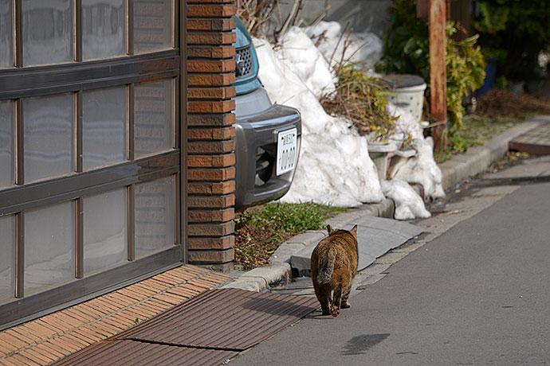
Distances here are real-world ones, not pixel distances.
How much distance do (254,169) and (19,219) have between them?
11.5ft

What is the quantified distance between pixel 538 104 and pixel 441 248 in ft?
56.3

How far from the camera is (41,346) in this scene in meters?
9.20

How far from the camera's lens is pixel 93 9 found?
1012 cm

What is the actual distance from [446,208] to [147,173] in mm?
7876

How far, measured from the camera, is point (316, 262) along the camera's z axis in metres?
10.4

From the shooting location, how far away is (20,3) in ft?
29.7

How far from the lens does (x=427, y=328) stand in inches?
397

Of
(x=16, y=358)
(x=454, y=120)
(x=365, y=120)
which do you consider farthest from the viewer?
(x=454, y=120)

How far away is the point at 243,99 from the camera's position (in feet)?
42.9

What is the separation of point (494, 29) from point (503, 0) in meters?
0.74

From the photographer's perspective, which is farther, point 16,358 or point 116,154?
point 116,154

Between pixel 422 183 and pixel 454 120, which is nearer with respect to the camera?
pixel 422 183

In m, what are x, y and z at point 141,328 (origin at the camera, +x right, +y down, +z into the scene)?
(-0.80, 0.87, 10.16)

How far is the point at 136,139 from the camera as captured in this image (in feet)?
36.3

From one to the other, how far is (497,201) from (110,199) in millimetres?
8609

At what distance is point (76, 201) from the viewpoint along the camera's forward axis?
396 inches

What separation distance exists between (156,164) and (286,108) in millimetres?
2228

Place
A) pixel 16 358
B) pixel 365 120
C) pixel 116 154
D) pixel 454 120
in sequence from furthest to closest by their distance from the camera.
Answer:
pixel 454 120 → pixel 365 120 → pixel 116 154 → pixel 16 358

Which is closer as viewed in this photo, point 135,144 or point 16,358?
point 16,358

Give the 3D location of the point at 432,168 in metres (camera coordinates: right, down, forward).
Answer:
(1.79, -0.17, 19.30)

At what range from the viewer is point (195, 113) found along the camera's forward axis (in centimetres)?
1185

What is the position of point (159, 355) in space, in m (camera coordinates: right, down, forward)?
(-0.63, 0.94, 9.28)
